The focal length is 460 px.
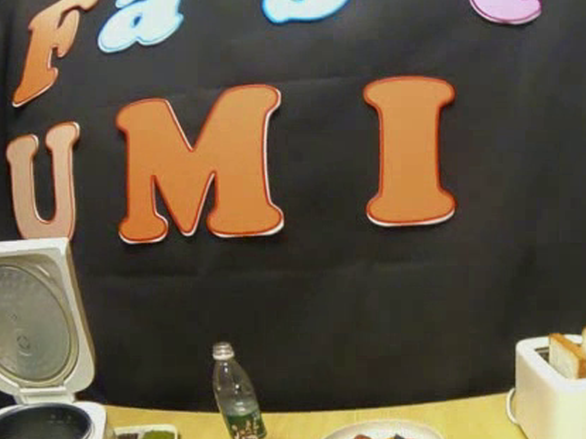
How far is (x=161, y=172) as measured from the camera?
89.9 cm

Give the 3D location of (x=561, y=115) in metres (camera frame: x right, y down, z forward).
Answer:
(0.488, -0.238, 0.727)

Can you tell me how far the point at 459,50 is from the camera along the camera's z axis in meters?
0.77

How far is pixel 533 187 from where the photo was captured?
2.439 feet

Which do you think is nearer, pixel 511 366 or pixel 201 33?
pixel 511 366

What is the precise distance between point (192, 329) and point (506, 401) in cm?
63.2

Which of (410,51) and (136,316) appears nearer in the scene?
(410,51)

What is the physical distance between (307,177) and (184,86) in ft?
1.14

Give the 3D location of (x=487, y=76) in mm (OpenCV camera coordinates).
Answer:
(341, -311, 757)

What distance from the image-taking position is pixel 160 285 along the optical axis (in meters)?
0.92

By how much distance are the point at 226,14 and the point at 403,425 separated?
933 mm

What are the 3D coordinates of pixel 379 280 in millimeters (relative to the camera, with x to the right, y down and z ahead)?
(156, 125, 815)

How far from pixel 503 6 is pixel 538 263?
1.947 feet

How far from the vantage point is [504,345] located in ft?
2.52

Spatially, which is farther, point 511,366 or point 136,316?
point 136,316

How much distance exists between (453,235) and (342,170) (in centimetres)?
24.5

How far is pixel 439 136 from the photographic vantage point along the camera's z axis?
780 mm

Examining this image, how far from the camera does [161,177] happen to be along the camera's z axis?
89.9 centimetres

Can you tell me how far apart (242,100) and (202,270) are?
14.34 inches

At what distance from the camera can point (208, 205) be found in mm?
880

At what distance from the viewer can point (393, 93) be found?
2.609ft
